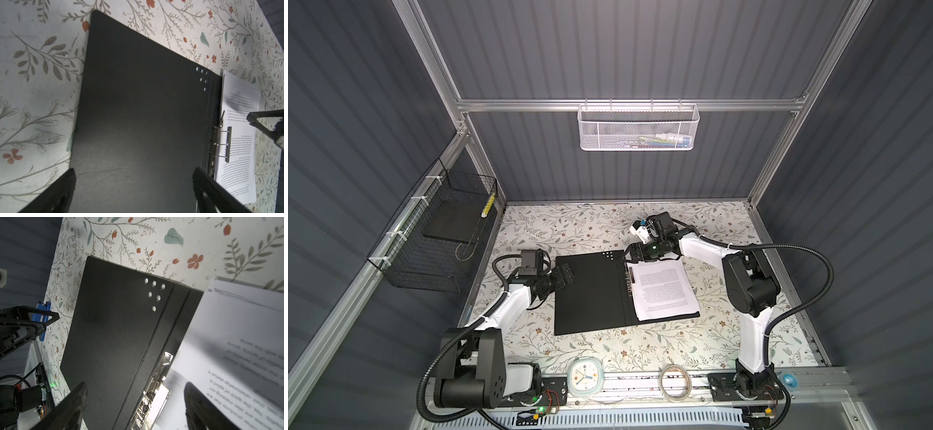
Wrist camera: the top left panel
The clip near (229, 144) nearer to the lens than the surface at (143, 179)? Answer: no
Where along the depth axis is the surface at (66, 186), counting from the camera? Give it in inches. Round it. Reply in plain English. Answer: The distance between the lens and the surface at (66, 186) is 3 in.
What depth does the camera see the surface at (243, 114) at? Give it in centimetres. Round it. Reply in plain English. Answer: In this image, the depth of the surface at (243, 114) is roughly 34 cm.
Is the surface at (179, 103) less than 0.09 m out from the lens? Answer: no
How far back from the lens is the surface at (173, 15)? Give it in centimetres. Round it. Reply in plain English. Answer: In camera coordinates, the surface at (173, 15) has a depth of 19 cm.
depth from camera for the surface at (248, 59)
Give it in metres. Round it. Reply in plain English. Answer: The range from the camera to the surface at (248, 59) is 0.35 m.
